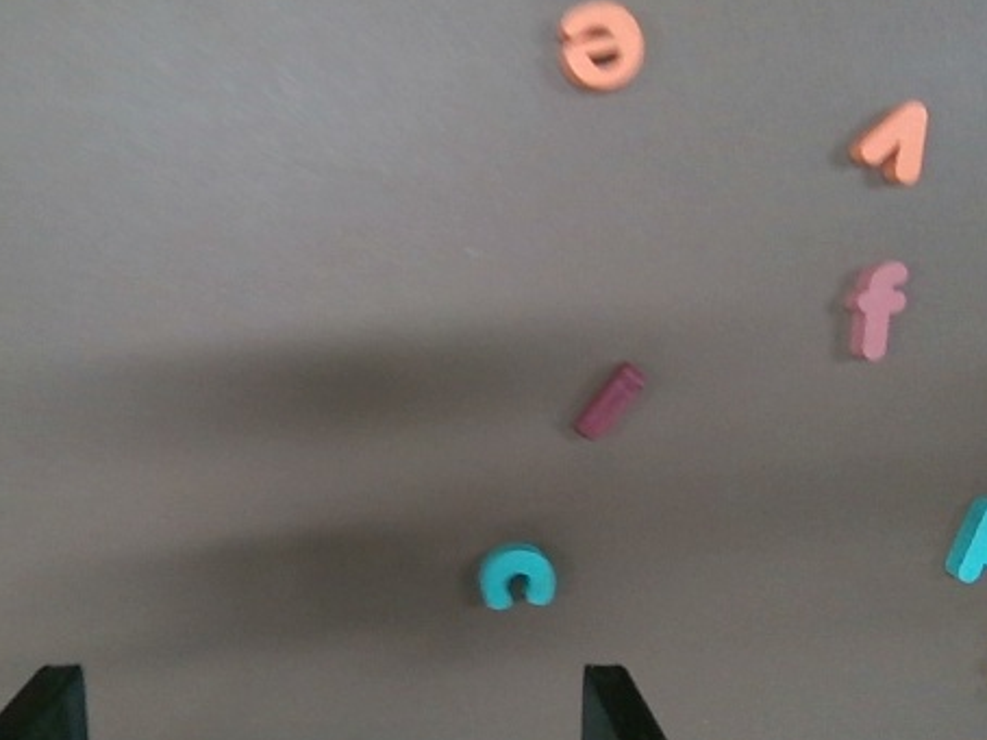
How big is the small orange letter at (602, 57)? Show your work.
Real span ~ 2.7 cm
Edges: (599, 0), (605, 89)
Span in the image = sqrt((605 - 599)**2 + (89 - 0)**2) = 89 px
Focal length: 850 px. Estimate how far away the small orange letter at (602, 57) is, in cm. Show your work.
Distance = focal length * real span / span in the image = 850 * 2.7 / 89 = 25.8 cm
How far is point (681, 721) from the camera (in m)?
0.31
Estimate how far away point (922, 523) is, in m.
0.31
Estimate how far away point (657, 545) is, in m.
0.30
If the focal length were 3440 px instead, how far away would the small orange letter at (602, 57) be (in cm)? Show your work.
Distance = focal length * real span / span in the image = 3440 * 2.7 / 89 = 104.4 cm
